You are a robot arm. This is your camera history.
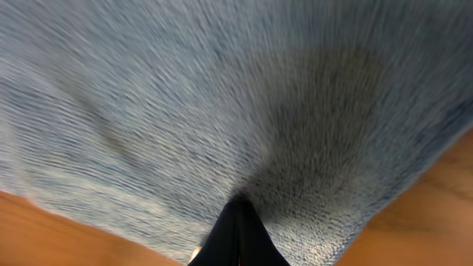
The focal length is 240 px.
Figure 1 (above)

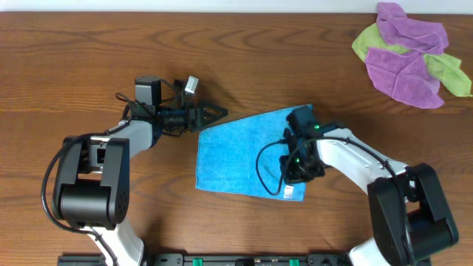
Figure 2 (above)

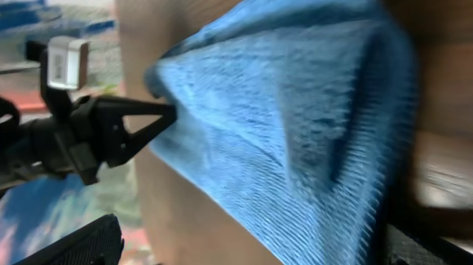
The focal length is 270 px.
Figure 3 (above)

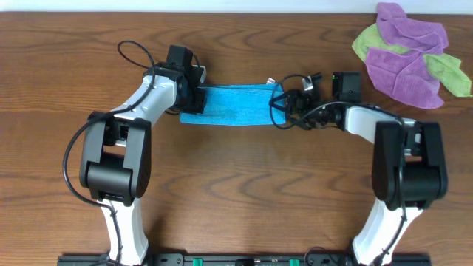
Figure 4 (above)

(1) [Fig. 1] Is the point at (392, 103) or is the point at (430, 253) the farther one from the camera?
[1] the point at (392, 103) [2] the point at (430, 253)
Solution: 2
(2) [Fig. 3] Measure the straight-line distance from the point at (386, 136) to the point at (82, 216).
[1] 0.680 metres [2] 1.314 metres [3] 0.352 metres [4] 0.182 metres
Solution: 2
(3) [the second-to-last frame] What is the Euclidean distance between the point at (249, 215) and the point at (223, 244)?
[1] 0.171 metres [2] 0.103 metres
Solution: 2
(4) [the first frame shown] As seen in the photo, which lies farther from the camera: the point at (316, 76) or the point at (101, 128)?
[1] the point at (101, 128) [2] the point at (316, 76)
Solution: 1
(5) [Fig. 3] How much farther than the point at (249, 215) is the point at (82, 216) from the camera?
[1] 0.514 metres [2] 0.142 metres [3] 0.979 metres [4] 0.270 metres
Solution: 3
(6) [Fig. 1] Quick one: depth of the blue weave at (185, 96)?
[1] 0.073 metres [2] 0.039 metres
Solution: 1
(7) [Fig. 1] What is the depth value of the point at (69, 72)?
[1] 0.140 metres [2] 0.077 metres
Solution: 2
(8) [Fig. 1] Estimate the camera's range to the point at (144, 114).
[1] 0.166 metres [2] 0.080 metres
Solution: 2
